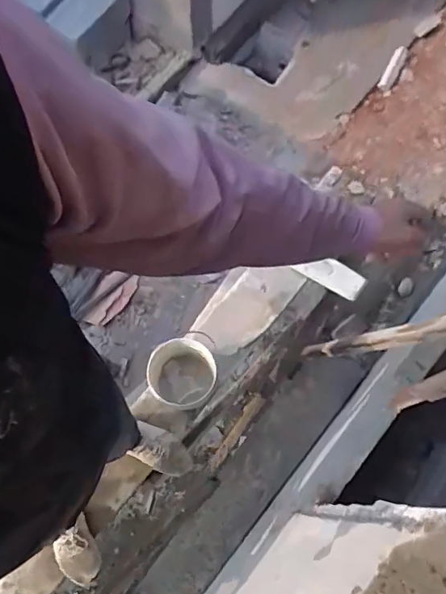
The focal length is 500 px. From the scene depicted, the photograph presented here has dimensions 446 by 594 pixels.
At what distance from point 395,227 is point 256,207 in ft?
0.701

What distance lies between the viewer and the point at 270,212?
514 millimetres

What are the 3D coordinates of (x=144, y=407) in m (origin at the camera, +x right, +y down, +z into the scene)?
(-0.252, 0.351, 1.523)

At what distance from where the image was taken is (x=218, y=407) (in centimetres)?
182.1

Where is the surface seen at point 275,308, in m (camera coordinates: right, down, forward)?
(0.166, 0.044, 1.622)

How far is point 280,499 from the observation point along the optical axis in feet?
8.926

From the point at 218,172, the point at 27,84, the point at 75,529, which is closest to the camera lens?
the point at 27,84

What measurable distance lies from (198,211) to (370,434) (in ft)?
6.535

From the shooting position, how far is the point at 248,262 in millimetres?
566

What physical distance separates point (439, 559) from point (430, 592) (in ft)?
0.167

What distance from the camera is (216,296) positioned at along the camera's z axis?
1765 millimetres

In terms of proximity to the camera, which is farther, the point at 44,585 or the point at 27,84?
the point at 44,585

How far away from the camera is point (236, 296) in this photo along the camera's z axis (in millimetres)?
1684

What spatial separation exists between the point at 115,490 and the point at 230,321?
2.113 ft

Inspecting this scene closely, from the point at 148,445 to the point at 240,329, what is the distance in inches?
19.01

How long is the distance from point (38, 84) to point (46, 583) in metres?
1.437

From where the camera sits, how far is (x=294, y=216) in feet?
1.687

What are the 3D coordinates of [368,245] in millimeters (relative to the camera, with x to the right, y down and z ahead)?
(180, -61, 653)

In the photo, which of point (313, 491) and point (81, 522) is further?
point (313, 491)

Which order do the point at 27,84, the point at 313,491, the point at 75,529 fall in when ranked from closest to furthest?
the point at 27,84, the point at 75,529, the point at 313,491

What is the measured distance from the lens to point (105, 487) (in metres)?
1.388

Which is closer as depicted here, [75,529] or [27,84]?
[27,84]

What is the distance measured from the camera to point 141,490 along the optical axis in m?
1.385
